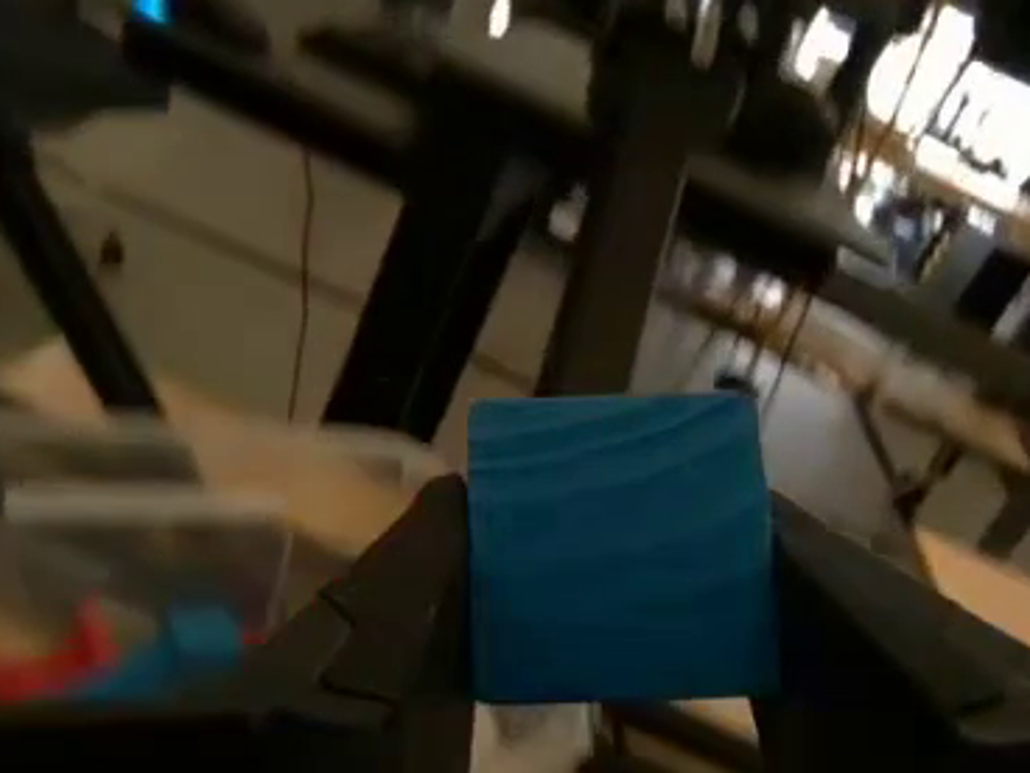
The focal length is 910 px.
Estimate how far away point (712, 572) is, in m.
0.088
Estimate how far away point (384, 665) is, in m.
0.064
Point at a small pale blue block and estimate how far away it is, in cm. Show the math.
Pixel: (619, 527)
Edges: (618, 399), (625, 699)
Apparent size = √((625 - 618)² + (699 - 399)²) = 300 px
True size ≈ 2.9 cm
Depth = focal length × true size / apparent size = 910 × 2.9 / 300 = 8.8 cm
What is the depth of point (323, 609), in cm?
7.3
